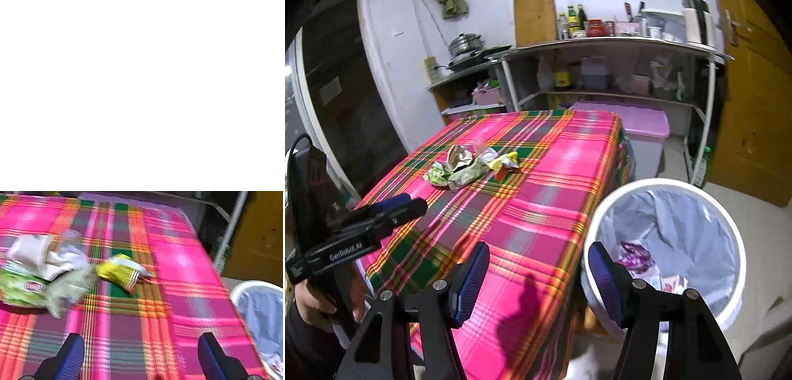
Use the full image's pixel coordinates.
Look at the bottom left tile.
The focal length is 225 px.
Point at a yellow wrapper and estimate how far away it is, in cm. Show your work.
Location: (122, 272)
Endpoints: (117, 285), (131, 258)
Apparent size = √((131 − 117)² + (285 − 258)²) = 30 px
Actual size ≈ 3.7 cm
Distance from the camera = focal length × actual size / apparent size = 225 × 3.7 / 30 = 27.8 cm
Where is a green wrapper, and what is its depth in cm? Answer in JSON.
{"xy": [19, 284], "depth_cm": 19.7}
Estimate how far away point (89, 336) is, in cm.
20.4
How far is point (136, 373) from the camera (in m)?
0.18
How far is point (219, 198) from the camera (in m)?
1.18
